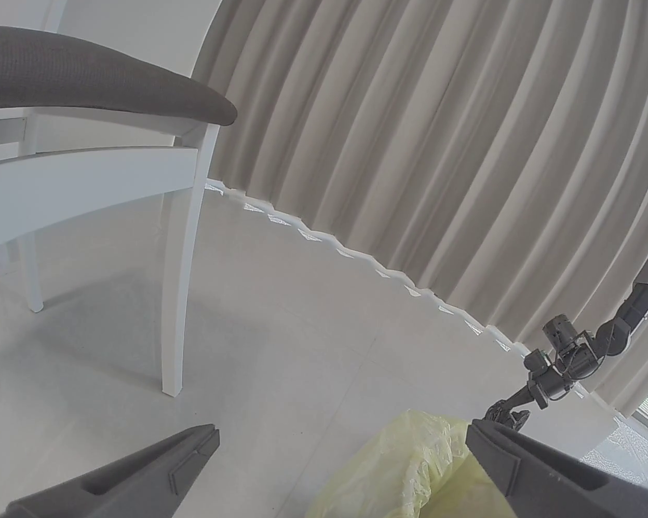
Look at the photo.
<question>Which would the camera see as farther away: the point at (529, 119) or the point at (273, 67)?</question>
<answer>the point at (273, 67)</answer>
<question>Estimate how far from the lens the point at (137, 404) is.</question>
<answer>0.3 meters</answer>
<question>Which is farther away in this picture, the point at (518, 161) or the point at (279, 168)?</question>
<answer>the point at (279, 168)</answer>
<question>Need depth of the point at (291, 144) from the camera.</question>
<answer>1.4 meters</answer>
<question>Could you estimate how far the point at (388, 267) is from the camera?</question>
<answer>1.3 meters</answer>
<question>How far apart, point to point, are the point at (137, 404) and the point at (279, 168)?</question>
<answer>1.4 meters</answer>
